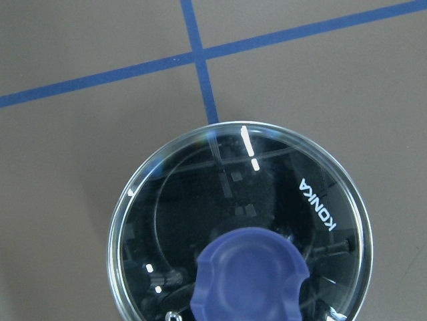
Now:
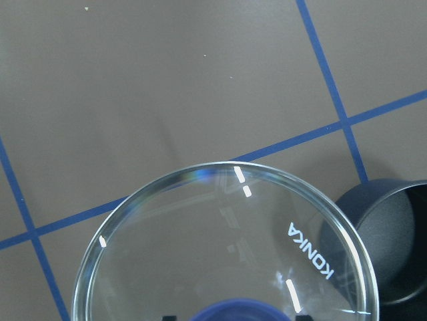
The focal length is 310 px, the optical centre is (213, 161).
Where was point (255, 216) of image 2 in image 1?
out of view
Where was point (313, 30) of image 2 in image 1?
out of view
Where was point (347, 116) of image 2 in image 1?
[203, 46]
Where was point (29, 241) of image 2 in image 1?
out of view
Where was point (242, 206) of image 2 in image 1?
out of view
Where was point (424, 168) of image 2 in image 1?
[298, 127]
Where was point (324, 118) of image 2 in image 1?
[171, 46]
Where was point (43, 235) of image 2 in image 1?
out of view
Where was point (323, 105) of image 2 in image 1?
[171, 28]
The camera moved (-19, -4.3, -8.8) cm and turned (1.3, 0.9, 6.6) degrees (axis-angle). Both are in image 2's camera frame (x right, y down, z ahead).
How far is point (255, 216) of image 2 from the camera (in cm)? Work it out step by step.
Match in image 1: out of view, so can't triangulate
Depth ≈ 23.1 cm
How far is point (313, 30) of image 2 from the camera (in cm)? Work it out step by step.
Match in image 1: out of view, so can't triangulate
Depth ≈ 37.4 cm
